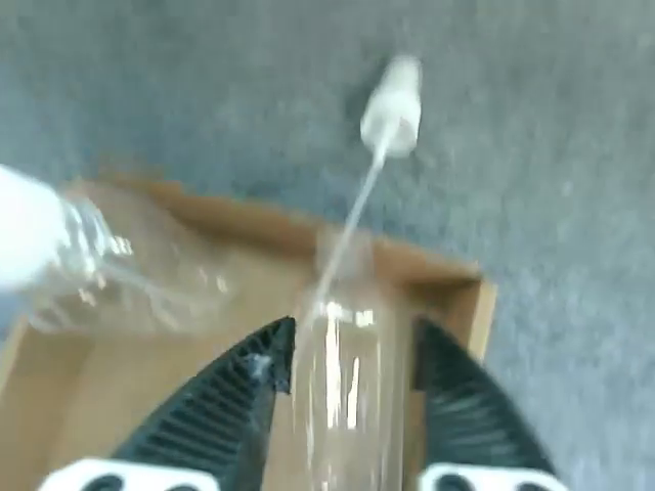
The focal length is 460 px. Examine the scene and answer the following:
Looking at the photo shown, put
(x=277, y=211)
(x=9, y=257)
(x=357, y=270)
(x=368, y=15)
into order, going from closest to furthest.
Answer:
(x=9, y=257) < (x=277, y=211) < (x=357, y=270) < (x=368, y=15)

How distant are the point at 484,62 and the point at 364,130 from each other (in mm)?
65

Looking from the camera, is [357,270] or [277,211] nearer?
[277,211]

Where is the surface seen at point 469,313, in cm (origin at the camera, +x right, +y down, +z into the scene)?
(4.3, 2.2, 15.3)

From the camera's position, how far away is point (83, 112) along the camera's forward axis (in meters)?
0.22

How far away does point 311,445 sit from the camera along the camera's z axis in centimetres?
18.1

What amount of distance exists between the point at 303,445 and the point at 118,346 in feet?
0.28

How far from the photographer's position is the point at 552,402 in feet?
0.59

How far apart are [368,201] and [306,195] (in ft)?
0.09

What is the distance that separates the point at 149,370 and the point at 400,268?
11.1cm

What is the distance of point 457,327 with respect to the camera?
0.523ft

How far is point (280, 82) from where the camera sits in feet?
0.71

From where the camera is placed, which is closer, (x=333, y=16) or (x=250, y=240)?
(x=250, y=240)

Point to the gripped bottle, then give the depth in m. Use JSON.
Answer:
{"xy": [348, 380], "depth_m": 0.185}

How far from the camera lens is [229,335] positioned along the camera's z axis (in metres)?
0.19

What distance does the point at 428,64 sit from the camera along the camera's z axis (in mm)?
212

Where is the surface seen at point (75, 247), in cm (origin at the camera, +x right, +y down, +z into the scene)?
(-5.9, 0.0, 10.3)

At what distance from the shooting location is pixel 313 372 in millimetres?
186
